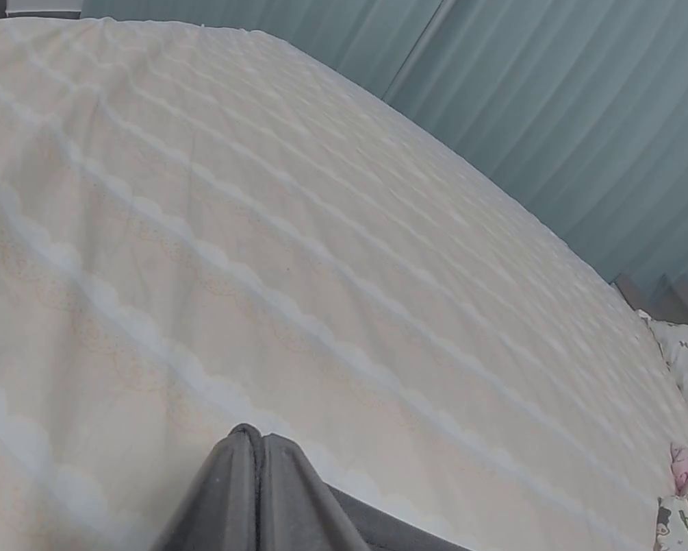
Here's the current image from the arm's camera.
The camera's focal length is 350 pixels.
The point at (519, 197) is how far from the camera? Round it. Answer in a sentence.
In this image, the depth of the point at (519, 197) is roughly 1.40 meters.
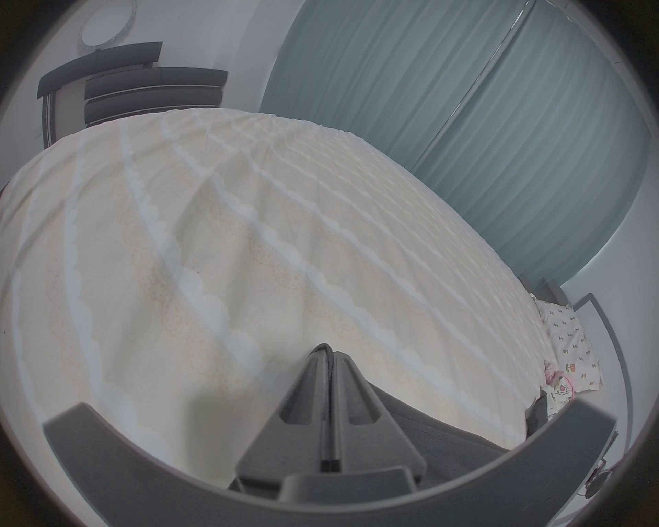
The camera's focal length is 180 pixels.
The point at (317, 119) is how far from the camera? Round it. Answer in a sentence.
In this image, the depth of the point at (317, 119) is roughly 1.32 meters.
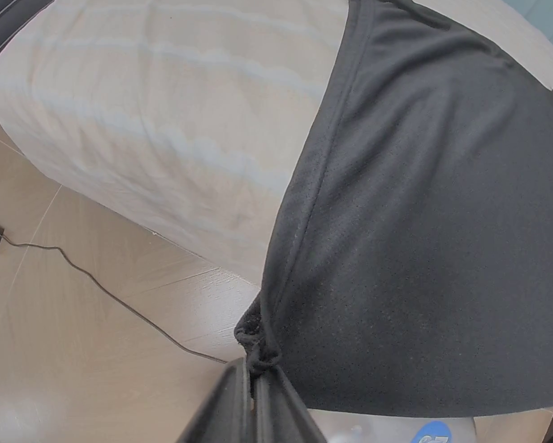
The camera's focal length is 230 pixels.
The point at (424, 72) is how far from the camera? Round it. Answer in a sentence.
In this image, the depth of the point at (424, 72) is roughly 0.17 meters.
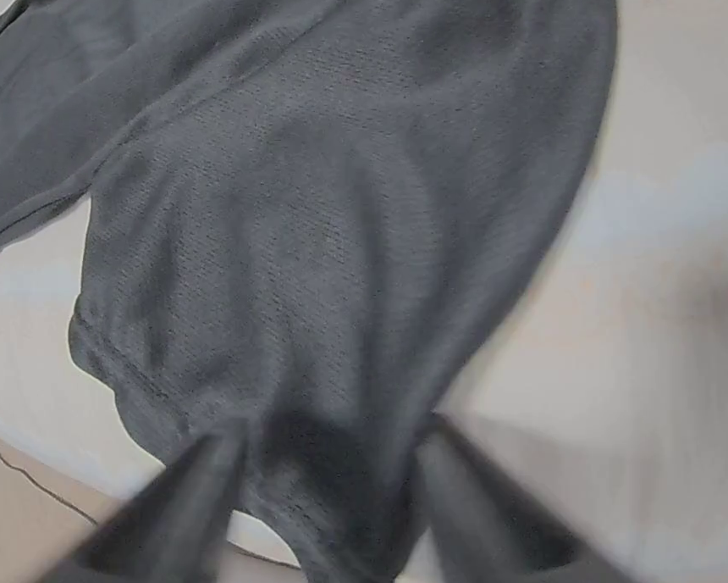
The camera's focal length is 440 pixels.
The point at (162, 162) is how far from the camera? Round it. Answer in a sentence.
In this image, the depth of the point at (162, 162) is roughly 0.16 meters.
